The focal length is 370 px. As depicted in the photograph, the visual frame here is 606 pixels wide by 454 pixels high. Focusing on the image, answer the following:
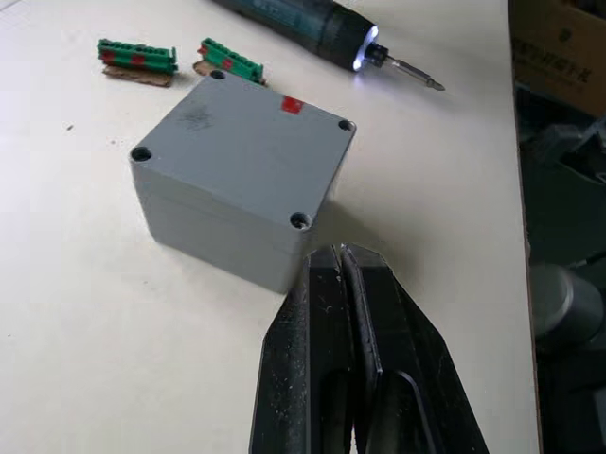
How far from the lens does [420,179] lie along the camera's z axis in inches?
9.78

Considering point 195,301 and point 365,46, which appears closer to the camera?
point 195,301

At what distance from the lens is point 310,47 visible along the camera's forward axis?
0.958ft

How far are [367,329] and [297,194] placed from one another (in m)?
0.087

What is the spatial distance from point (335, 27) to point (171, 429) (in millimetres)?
274

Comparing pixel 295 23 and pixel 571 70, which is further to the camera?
pixel 571 70

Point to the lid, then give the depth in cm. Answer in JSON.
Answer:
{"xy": [241, 137], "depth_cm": 15.7}

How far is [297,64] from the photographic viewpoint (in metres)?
0.292

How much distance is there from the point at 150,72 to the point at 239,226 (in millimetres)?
167

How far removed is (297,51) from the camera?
0.988 ft

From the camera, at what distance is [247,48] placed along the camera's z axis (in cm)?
29.1

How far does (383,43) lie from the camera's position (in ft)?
1.092

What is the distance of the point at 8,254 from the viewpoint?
0.168m

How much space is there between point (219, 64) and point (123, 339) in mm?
189

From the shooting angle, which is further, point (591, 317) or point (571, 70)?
point (571, 70)

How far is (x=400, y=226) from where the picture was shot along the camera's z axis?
0.729 ft

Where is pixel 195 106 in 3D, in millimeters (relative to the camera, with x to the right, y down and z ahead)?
(-47, -53, 163)

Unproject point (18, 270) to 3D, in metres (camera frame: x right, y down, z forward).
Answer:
(-0.128, 0.020, 0.165)
